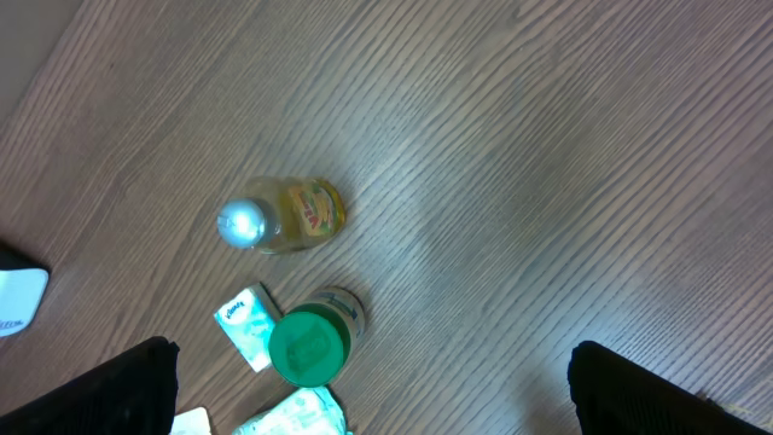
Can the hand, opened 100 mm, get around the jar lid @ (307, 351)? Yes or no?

yes

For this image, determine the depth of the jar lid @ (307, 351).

roughly 325 mm

